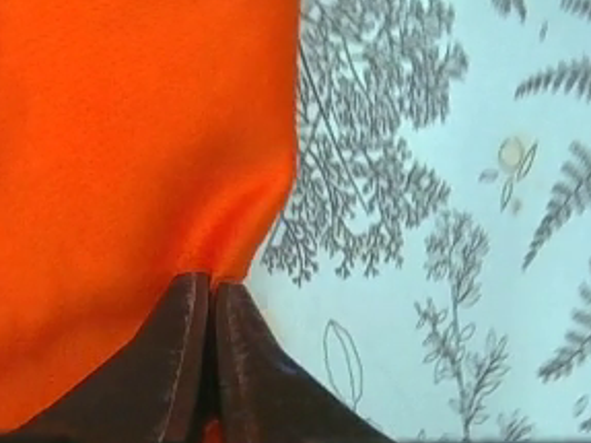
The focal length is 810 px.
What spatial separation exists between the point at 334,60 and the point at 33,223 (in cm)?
8.1

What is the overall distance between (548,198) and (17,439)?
0.641 feet

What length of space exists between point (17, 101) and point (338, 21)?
8.0 cm

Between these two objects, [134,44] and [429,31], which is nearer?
[134,44]

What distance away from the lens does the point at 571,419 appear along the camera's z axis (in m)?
0.216

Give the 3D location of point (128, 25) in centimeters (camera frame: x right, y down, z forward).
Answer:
(-3.1, -3.7, 14.9)

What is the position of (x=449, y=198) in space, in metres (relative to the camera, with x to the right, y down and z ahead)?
(0.037, -0.006, 0.200)

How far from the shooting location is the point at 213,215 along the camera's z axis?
0.513 ft

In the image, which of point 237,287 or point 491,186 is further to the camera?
point 491,186

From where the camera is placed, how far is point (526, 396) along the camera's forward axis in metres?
0.210

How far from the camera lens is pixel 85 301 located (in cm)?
14.6

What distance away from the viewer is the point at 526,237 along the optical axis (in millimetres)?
210

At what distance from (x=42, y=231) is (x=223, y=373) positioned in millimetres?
60

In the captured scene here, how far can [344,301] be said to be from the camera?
0.621ft

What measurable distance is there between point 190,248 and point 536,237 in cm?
9.9

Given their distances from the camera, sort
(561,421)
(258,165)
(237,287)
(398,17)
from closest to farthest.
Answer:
1. (237,287)
2. (258,165)
3. (398,17)
4. (561,421)

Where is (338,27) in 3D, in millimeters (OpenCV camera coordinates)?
(10, -45, 188)

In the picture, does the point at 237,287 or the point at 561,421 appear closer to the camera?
the point at 237,287

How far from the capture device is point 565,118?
214 millimetres

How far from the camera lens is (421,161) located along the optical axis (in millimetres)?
197

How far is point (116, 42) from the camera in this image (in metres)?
0.148

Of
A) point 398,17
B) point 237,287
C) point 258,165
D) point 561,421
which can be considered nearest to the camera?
point 237,287

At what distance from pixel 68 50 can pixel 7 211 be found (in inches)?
1.24
